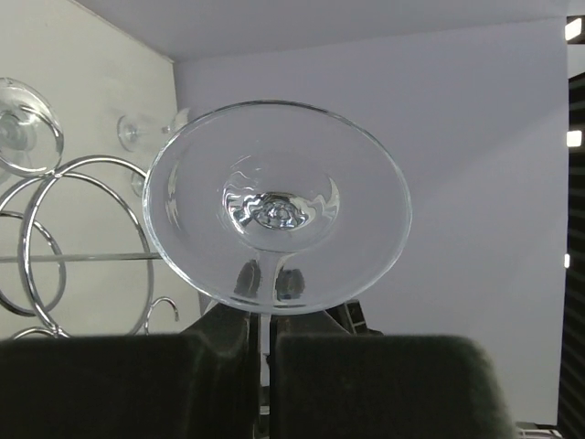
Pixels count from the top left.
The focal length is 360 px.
The camera is separated from point column 366, row 273 by ten centimetres.
The camera is separated from point column 514, row 189 by eighty-four centimetres.
The camera is separated from point column 177, row 21 by seventy centimetres.
The camera is separated from point column 339, row 171 by eleven centimetres.
